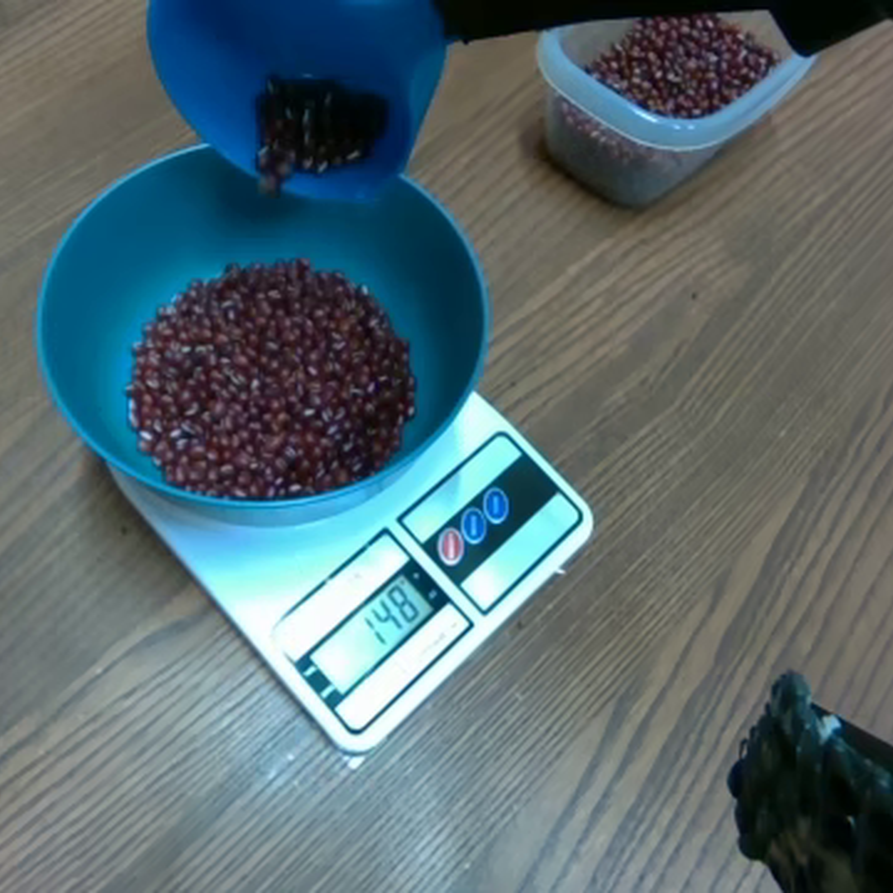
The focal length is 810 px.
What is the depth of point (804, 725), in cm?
8.8
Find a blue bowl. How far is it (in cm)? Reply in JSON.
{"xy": [184, 222], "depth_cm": 35.0}
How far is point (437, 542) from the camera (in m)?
0.350
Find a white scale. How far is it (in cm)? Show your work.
Pixel: (365, 594)
Endpoints: (233, 621), (482, 401)
Span in the image = sqrt((482 - 233)^2 + (621 - 401)^2) = 332 px
Real span: about 15.0 cm
Depth = focal length * real span / span in the image = 810 * 15.0 / 332 = 36.6 cm
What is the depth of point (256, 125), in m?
0.292
